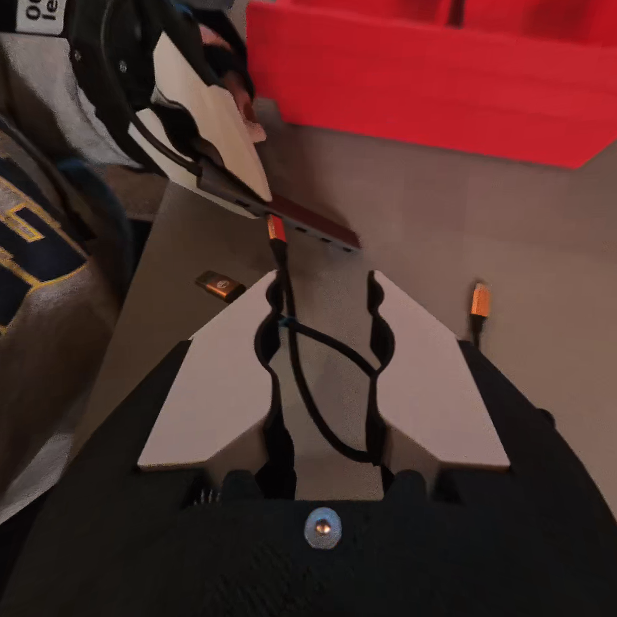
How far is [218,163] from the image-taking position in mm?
194

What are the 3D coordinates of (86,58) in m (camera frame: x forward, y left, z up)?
(0.204, 0.134, 0.153)

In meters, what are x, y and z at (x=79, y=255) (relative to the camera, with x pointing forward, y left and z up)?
(0.269, 0.180, 0.043)

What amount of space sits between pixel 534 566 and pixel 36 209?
12.21 inches

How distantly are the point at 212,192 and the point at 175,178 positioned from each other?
42 millimetres

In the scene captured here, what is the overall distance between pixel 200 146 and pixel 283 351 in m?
0.147

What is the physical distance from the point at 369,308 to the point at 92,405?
0.219 metres

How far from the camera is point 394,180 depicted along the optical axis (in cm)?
27.6

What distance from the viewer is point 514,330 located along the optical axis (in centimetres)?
23.4

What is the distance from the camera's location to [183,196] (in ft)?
0.936

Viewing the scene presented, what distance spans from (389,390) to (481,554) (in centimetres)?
3.5

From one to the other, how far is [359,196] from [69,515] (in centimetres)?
26.6

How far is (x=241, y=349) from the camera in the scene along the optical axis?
0.304ft

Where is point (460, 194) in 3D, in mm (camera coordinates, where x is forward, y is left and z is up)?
(268, -130, 98)

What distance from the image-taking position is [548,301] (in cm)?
23.8

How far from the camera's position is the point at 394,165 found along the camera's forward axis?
0.919 ft

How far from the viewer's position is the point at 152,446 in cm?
6.9

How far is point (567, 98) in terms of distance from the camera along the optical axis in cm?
20.6
